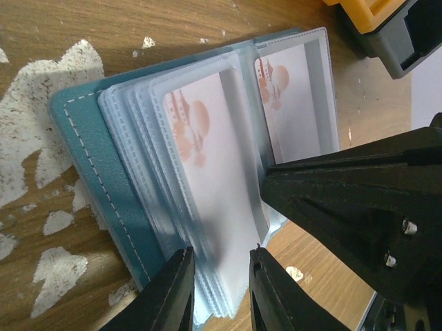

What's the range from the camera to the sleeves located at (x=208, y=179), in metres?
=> About 0.099 m
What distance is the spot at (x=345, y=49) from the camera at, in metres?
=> About 0.243 m
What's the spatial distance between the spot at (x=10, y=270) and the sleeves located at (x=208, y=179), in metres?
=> About 0.062 m
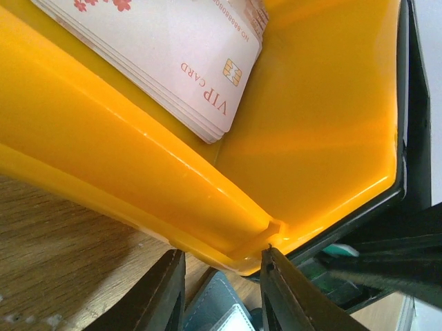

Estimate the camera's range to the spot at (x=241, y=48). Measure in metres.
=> About 0.131 m
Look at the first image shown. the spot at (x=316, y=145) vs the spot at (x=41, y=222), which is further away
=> The spot at (x=316, y=145)
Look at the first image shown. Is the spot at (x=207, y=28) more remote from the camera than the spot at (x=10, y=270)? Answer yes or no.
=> Yes
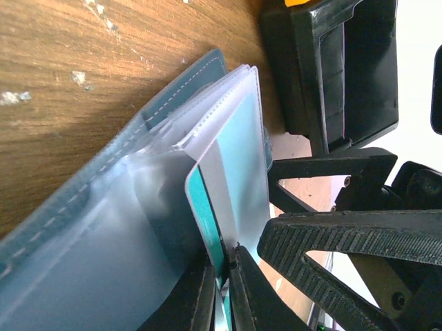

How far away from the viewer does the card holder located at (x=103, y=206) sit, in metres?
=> About 0.061 m
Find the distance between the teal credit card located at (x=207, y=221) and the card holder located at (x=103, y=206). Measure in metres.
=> About 0.026 m
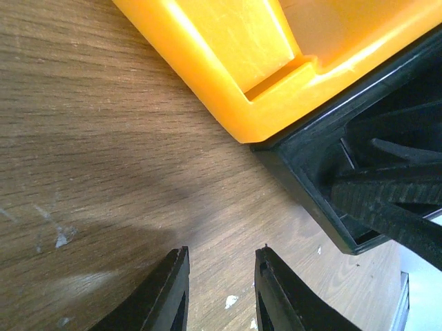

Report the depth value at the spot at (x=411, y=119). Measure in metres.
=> About 0.110 m
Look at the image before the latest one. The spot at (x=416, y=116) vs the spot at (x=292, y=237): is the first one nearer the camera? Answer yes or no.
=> No
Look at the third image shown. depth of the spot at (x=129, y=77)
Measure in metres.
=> About 0.073 m
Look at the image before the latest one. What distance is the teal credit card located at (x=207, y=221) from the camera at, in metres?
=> About 0.072 m
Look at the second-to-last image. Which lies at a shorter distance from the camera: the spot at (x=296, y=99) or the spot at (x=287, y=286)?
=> The spot at (x=296, y=99)
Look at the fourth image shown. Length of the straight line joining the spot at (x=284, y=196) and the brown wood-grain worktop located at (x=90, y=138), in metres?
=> About 0.113 m
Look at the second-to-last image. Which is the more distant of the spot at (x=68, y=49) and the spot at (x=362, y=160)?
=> The spot at (x=362, y=160)
